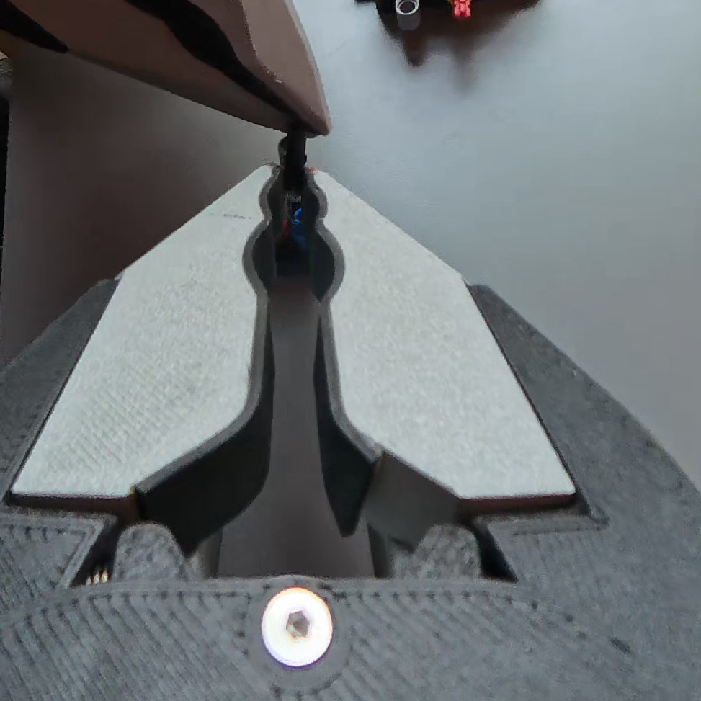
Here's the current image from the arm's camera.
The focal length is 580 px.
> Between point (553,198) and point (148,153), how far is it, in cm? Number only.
13.4
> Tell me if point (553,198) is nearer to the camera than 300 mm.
Yes.
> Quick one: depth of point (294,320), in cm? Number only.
16.9
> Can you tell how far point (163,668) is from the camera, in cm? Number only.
5.3
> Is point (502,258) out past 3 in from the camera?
Yes.
